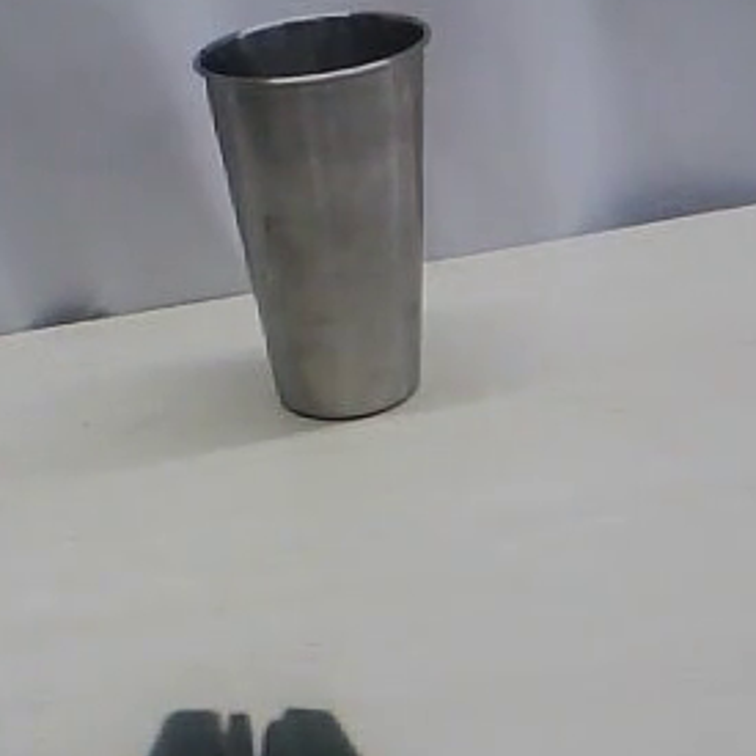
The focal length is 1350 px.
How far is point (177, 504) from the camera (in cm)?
51.5
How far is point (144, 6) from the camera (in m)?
0.608
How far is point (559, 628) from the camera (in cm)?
42.1
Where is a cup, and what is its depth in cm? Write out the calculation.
Pixel: (331, 213)
Edge pixels: (312, 17), (312, 416)
Size in pixels = 416 - 17 = 399 px
Physical size ≈ 16.2 cm
Distance from the camera = focal length · physical size / size in pixels = 1350 · 16.2 / 399 = 54.8 cm
